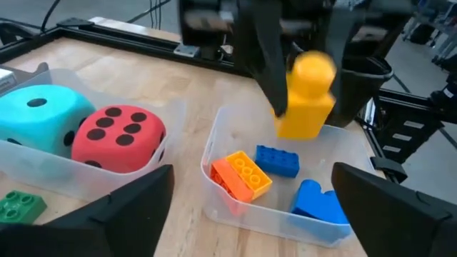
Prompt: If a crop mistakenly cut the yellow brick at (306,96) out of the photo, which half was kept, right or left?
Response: left

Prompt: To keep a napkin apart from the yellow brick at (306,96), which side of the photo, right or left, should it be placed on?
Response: left

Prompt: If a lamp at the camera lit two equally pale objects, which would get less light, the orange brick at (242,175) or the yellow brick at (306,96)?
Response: the orange brick

